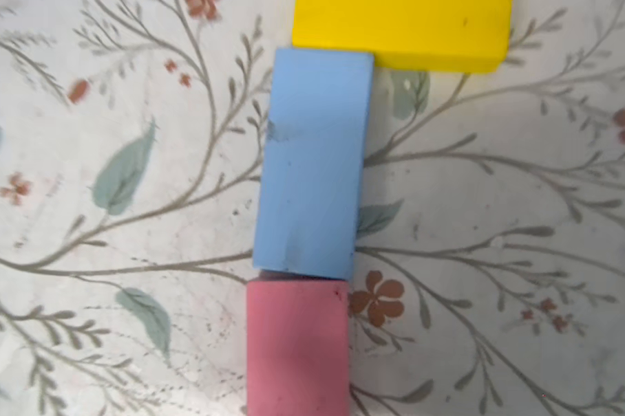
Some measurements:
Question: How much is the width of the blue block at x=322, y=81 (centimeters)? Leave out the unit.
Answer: 2.8

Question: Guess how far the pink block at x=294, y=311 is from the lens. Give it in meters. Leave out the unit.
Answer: 0.130

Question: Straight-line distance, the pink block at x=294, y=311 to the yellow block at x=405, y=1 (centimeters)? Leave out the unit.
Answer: 8.7

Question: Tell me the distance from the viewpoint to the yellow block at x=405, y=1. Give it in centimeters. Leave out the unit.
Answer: 13.1

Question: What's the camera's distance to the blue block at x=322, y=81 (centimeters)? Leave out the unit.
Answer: 13.3

